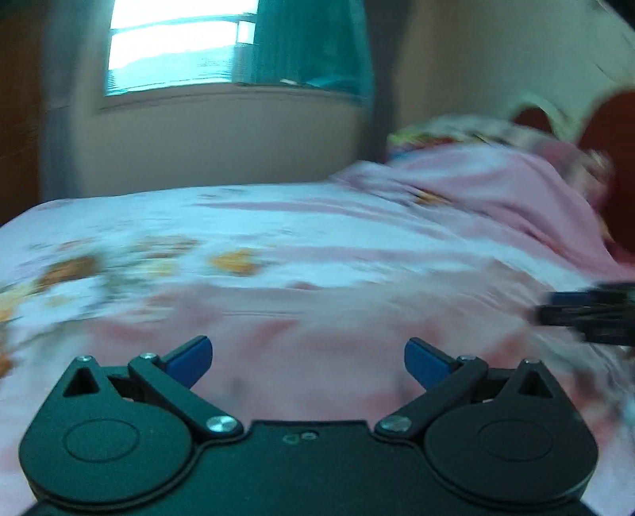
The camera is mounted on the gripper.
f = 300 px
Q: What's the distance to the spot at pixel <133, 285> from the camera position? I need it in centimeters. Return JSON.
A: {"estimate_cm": 30.4}
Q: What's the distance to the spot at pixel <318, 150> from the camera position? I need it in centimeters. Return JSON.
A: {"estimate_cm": 156.1}
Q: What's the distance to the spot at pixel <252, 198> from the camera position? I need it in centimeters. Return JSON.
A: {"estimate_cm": 71.4}
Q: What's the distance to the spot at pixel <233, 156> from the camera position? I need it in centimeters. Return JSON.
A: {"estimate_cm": 146.1}
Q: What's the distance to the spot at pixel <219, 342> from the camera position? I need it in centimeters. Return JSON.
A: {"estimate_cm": 22.6}
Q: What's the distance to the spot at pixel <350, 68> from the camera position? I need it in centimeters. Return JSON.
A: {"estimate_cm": 155.0}
